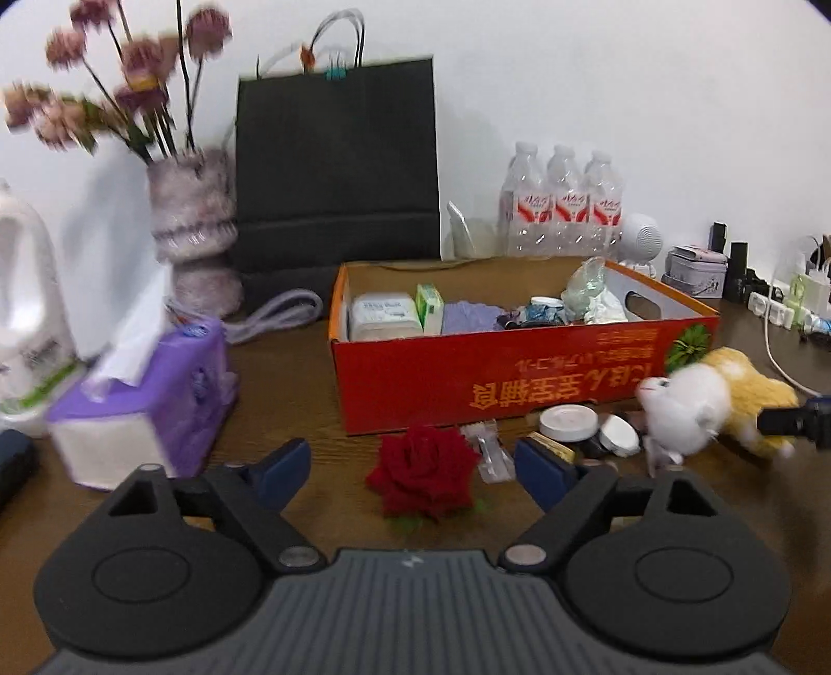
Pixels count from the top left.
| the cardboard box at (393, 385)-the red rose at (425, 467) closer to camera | the red rose |
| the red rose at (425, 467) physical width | 52mm |
